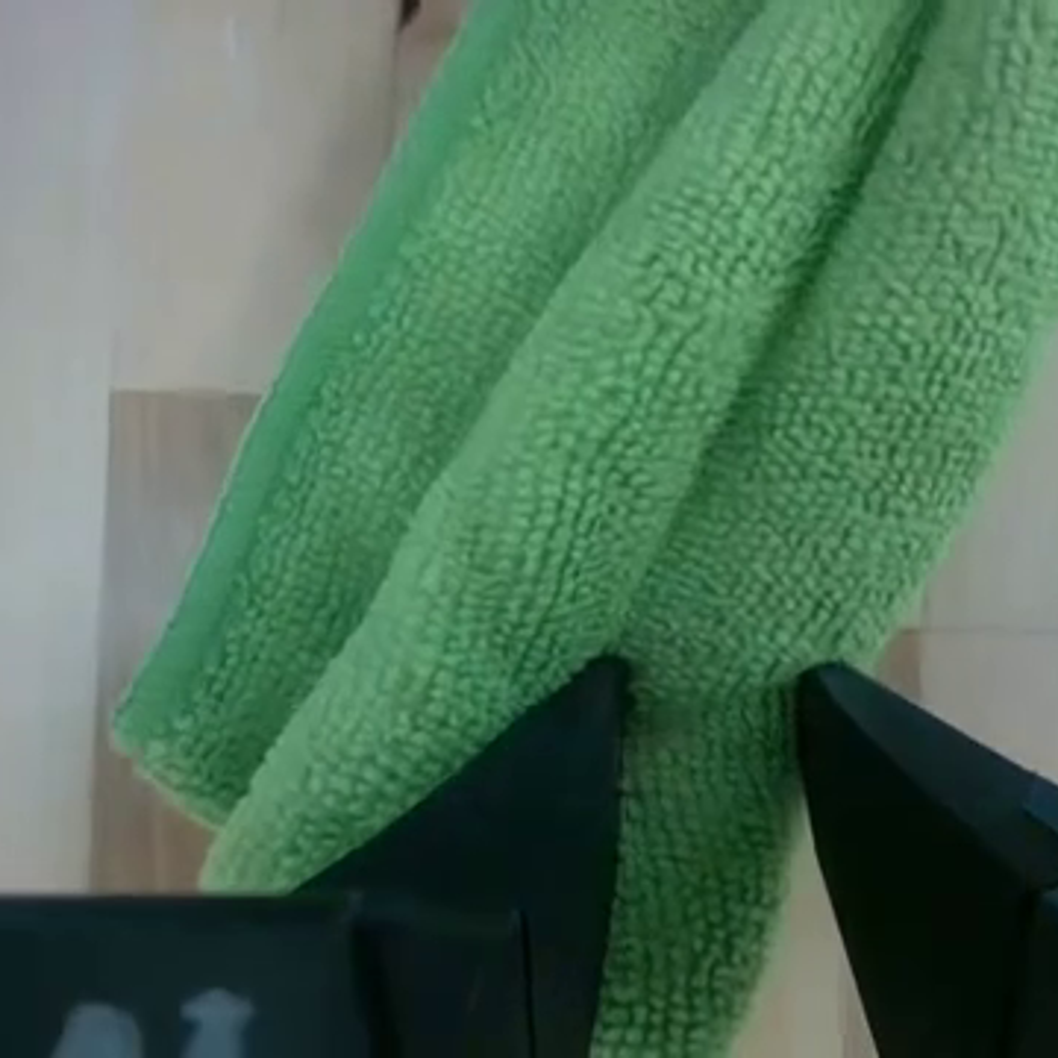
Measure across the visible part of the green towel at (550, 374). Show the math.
True span ≈ 6.8 cm
Endpoints: (335, 275), (938, 554)
Span in pixels = √((938 − 335)² + (554 − 275)²) = 664 px
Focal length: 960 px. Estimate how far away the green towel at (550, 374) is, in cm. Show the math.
Depth = focal length × true span ÷ span in pixels = 960 × 6.8 ÷ 664 = 9.8 cm
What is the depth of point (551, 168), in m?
0.099
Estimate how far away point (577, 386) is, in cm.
9.1
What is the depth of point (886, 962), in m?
0.079
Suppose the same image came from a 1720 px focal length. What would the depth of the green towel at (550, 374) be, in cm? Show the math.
Depth = focal length × true span ÷ span in pixels = 1720 × 6.8 ÷ 664 = 17.6 cm
